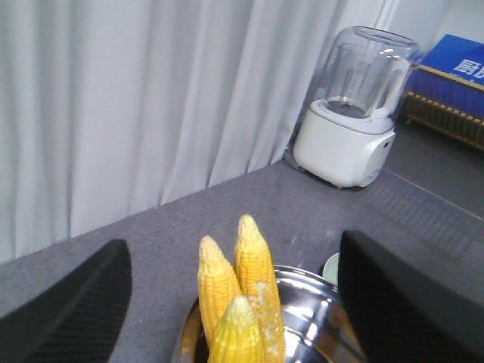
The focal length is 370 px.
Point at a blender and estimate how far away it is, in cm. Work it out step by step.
Pixel: (345, 138)
Edge pixels: (319, 91), (393, 120)
Apparent size = √((393 - 319)² + (120 - 91)²) = 79 px
Actual size ≈ 20.1 cm
Depth = focal length × actual size / apparent size = 370 × 20.1 / 79 = 94.1 cm
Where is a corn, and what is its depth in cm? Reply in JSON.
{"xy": [254, 268], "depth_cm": 40.7}
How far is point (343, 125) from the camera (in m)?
0.874
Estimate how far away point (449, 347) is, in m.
0.065
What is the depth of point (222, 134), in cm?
78.7
